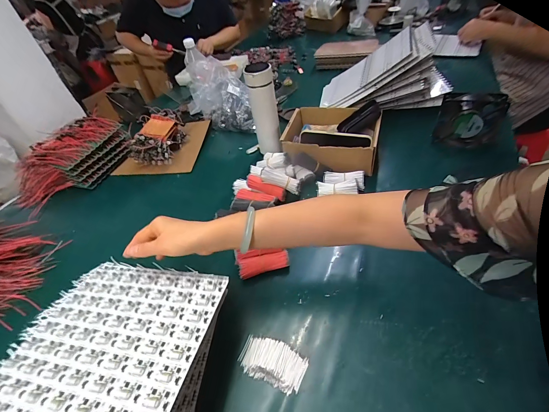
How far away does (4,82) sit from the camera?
1513mm

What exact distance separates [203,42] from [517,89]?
1.416m

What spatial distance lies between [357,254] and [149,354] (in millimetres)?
351

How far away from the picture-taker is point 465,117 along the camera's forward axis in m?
0.585

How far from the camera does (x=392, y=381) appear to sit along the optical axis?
35.6 cm

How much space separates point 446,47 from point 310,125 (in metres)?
0.664

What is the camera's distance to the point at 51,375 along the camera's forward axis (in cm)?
30.7

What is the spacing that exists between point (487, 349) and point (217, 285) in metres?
0.372

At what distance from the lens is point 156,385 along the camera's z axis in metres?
0.278

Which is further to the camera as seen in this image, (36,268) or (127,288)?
(36,268)

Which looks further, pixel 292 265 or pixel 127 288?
pixel 292 265

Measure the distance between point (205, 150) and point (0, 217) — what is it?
1.979 feet

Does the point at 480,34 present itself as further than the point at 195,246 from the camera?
Yes

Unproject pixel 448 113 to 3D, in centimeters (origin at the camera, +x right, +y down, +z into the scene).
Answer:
(39.0, -20.7, 60.6)

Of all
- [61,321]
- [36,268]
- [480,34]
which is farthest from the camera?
[480,34]

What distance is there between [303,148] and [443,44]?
2.538 ft

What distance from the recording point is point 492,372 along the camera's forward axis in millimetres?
345

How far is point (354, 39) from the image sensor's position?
1230mm

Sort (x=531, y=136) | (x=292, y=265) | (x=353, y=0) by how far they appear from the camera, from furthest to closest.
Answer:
(x=353, y=0) → (x=531, y=136) → (x=292, y=265)

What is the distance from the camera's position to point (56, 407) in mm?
278

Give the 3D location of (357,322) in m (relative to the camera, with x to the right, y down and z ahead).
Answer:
(0.127, 0.179, 0.415)

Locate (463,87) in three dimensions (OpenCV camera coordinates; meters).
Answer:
(0.643, -0.402, 0.919)

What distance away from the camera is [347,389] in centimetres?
35.7
